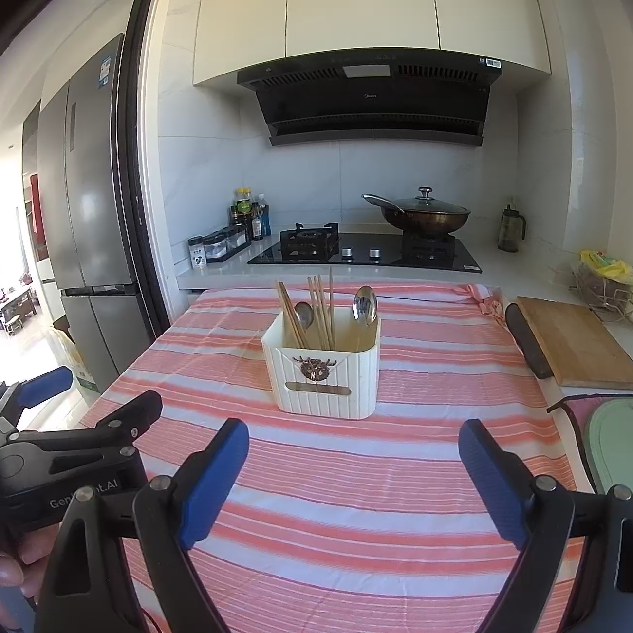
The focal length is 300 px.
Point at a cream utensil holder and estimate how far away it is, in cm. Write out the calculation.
Location: (318, 381)
Edges: (265, 359), (377, 364)
Apparent span = √((377 − 265)² + (364 − 359)²) = 112 px
Real span ≈ 15.8 cm
Distance = focal length × real span ÷ apparent span = 300 × 15.8 ÷ 112 = 42.3 cm
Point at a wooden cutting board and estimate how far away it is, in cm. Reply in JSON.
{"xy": [583, 354], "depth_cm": 43.1}
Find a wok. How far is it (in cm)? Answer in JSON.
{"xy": [426, 216], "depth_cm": 86.1}
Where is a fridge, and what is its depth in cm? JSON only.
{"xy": [123, 317], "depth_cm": 98.6}
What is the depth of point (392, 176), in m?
1.166
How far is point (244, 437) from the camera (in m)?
0.114
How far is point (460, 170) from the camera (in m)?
1.096
